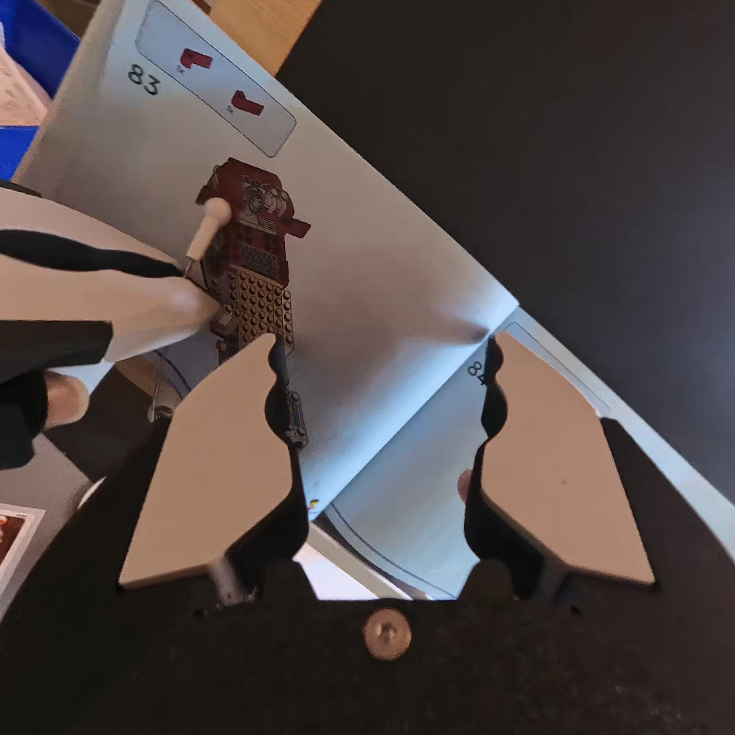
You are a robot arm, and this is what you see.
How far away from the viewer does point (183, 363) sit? The camera is 16.7 cm from point (183, 363).
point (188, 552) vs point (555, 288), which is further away Point (555, 288) is the more distant one.
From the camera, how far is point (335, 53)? Depth: 13.4 cm.
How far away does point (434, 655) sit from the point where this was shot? Somewhere near 4.8 cm.
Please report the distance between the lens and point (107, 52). Estimated at 13.5 cm.
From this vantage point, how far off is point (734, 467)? That's 16.1 cm.
